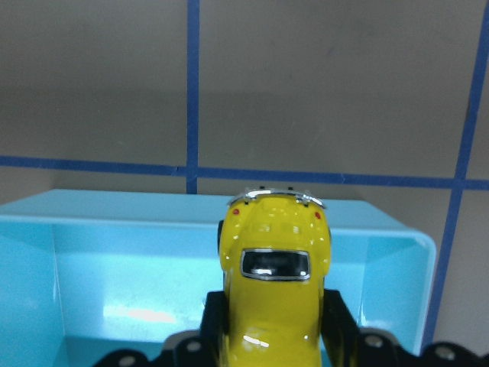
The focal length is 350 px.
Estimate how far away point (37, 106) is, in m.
0.32
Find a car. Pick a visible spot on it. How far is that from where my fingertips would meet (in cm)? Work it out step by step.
Where the fingertips would meet: pixel (273, 313), depth ≈ 16.0 cm
Car: pixel (273, 241), depth ≈ 13.6 cm
Forward = object depth - fingertip depth = 13.6 - 16.0 = -2.4 cm
Right of the fingertips ≈ -0.1 cm
Down from the fingertips ≈ -3.7 cm
Distance = √(forward² + right² + down²) = √((-2.4)² + (-0.1)² + (-3.7)²) = 4.4 cm
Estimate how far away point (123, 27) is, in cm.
29.9
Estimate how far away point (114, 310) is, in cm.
35.7
